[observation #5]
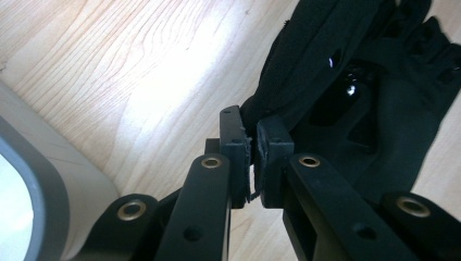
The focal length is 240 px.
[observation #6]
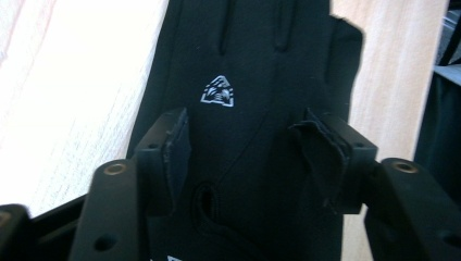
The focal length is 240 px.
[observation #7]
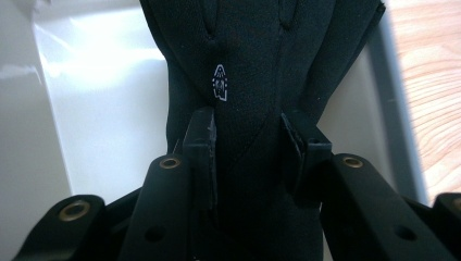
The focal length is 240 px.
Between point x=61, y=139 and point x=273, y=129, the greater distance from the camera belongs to point x=61, y=139.
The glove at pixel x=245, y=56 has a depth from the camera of 4 inches.
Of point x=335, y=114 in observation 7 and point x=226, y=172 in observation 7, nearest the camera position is point x=226, y=172 in observation 7.
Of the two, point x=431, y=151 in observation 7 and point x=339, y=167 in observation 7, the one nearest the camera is point x=339, y=167 in observation 7.
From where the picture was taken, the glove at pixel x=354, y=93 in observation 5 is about 7 inches away.
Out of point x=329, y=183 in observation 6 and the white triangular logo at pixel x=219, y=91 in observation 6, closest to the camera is point x=329, y=183 in observation 6.
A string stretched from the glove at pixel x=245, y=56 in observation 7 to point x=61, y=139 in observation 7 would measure 6 inches.
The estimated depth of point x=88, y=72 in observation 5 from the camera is 8 inches.
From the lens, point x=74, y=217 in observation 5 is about 4 inches away.
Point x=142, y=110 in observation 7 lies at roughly 7 inches from the camera.
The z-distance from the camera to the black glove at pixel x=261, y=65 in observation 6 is 4 inches.
